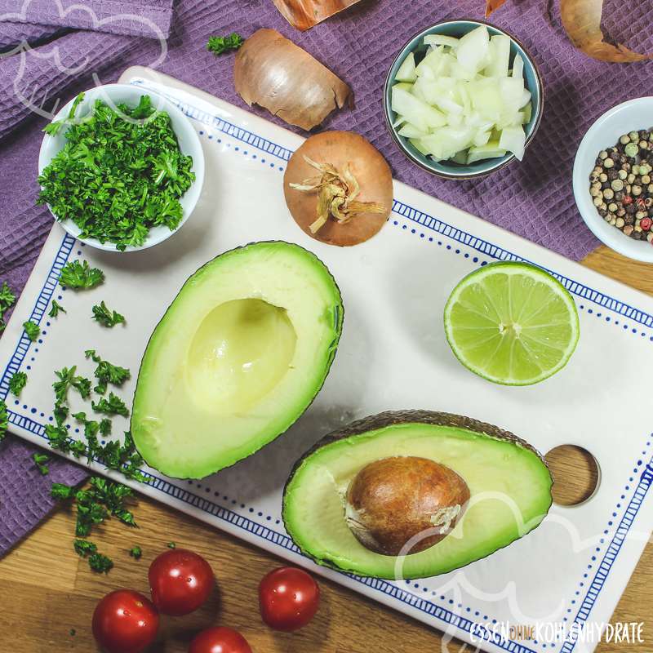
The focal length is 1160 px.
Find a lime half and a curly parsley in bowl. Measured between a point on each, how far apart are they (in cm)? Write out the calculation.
Lime half: pixel (511, 324), depth ~ 45.5 cm
Curly parsley in bowl: pixel (120, 167), depth ~ 46.0 cm
Gap across the image ~ 16.7 cm
Depth gap = 46.0 - 45.5 = 0.5 cm
Total distance = sqrt(gap across the image**2 + depth gap**2) = sqrt(16.7**2 + 0.5**2) = 16.7 cm
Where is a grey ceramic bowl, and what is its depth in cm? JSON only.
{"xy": [419, 55], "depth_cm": 47.5}
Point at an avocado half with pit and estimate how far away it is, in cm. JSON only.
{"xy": [413, 494], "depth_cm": 41.9}
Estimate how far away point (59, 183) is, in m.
0.456
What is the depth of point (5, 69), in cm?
48.2
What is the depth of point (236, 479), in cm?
48.4
